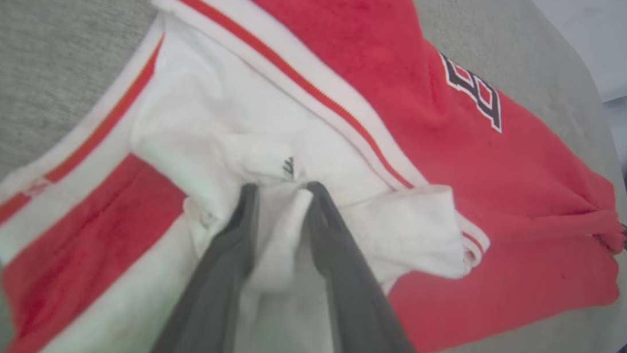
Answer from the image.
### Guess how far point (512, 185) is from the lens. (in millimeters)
About 187 mm.

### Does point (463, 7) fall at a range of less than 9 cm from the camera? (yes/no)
No.

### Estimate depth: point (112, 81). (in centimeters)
About 8.3 cm.

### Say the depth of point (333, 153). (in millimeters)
About 114 mm.

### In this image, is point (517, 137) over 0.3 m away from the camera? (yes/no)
No.

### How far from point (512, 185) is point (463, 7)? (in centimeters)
About 13.5 cm.

